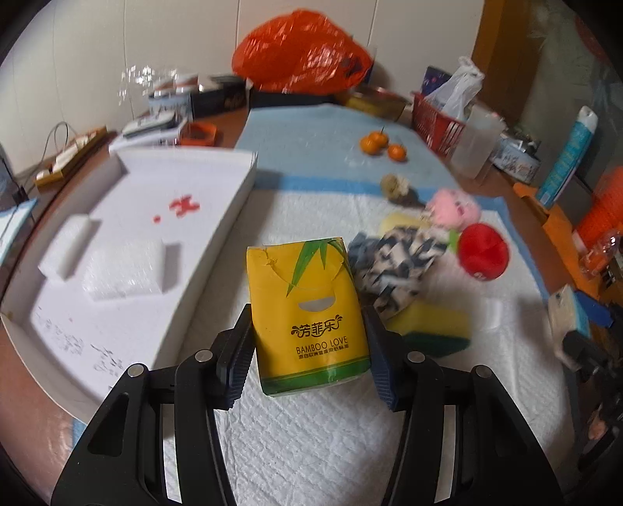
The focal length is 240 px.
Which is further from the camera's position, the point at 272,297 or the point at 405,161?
the point at 405,161

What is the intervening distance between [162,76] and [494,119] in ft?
2.652

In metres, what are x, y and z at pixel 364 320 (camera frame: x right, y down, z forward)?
(0.026, 0.031, 0.106)

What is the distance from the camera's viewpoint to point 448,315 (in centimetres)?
15.0

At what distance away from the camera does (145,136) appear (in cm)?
29.2

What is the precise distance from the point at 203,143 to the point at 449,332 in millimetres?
403

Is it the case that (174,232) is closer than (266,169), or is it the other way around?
(174,232)

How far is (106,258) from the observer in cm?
17.3

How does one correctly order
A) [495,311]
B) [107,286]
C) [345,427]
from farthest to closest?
[495,311]
[107,286]
[345,427]

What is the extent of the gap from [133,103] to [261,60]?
55.0 cm

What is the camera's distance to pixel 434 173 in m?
0.377

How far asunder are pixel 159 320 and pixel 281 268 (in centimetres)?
13.1

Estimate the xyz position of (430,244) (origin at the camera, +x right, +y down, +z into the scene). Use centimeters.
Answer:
(8.8, -0.7, 15.8)

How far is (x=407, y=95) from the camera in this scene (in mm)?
635

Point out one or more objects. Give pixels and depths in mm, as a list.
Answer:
- yellow tissue pack (308, 311): 101 mm

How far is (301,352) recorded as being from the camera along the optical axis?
0.092 metres

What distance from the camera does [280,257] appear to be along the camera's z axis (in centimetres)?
11.3

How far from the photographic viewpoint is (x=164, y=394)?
0.061 metres
